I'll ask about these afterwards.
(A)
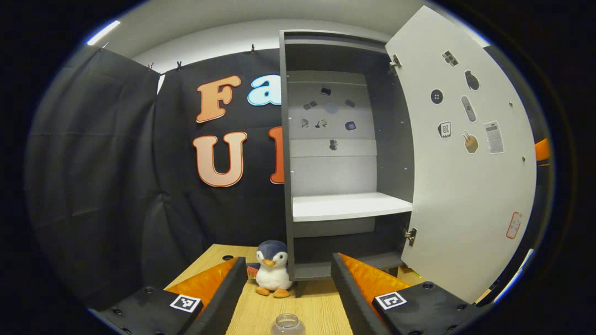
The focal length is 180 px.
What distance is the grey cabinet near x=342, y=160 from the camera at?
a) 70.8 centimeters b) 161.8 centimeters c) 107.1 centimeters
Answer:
a
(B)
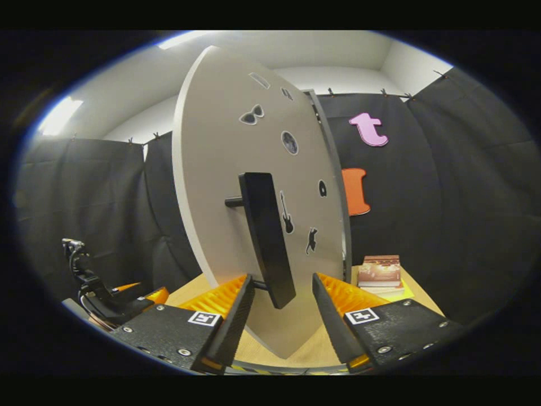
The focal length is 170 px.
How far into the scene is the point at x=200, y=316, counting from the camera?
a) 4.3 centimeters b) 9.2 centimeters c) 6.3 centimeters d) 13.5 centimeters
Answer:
c
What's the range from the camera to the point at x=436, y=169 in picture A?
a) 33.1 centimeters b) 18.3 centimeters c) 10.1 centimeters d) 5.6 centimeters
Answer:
a
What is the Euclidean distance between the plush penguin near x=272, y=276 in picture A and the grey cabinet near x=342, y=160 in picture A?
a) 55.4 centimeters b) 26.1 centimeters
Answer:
a
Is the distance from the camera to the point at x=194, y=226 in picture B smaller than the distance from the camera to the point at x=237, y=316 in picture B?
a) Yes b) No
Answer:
b
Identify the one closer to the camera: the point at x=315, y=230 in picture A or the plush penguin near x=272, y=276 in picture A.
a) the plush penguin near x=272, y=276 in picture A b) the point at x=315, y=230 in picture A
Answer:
a
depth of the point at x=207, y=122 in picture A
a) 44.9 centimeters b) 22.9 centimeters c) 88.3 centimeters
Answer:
c
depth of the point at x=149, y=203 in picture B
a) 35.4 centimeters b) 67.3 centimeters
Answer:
b
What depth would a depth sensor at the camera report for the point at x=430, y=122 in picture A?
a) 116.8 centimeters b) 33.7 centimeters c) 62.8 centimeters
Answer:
b
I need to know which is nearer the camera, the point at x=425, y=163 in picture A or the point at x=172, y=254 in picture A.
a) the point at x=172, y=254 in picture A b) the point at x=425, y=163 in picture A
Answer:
b
